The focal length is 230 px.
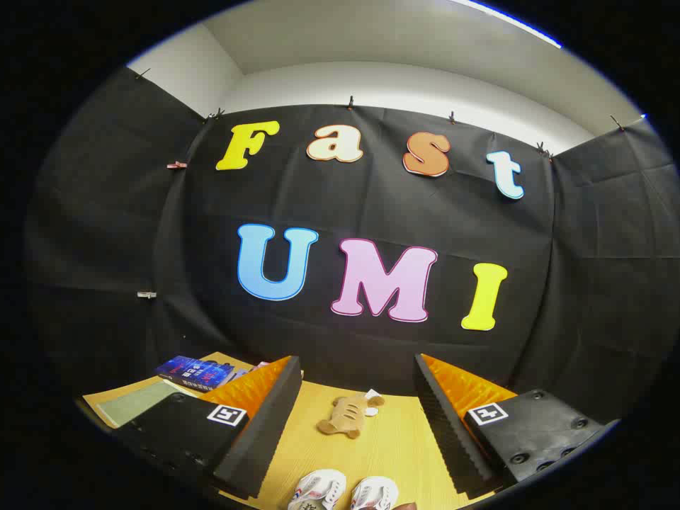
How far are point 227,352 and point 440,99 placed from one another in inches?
70.65

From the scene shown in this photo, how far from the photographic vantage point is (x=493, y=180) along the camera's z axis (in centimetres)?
78.1

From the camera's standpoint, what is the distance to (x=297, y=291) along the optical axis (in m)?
0.85

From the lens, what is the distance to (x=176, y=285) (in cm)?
94.4

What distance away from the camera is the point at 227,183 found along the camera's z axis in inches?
37.98

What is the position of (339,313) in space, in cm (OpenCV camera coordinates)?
(-0.4, 24.2, 81.8)

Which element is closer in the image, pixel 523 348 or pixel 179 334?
pixel 523 348

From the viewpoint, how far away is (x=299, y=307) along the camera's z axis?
0.84 metres

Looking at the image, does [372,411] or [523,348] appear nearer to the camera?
[372,411]

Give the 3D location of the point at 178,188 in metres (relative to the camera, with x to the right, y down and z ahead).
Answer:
(-0.902, -0.424, 1.005)

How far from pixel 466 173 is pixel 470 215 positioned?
21.7 centimetres

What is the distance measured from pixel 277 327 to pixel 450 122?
1298 mm

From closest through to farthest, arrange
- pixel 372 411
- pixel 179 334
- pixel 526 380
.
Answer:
pixel 372 411 < pixel 526 380 < pixel 179 334

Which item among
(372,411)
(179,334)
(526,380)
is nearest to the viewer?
(372,411)

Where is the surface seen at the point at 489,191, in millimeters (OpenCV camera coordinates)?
(605, -309, 778)

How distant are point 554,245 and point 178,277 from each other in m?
1.78

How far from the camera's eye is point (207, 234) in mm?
954

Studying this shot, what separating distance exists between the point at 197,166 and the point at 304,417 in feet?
4.55

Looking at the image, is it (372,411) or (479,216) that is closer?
(372,411)

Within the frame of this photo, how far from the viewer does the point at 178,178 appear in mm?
1009

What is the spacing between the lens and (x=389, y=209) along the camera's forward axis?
826 mm

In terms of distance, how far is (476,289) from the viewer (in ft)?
2.47

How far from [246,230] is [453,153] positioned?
94.7cm
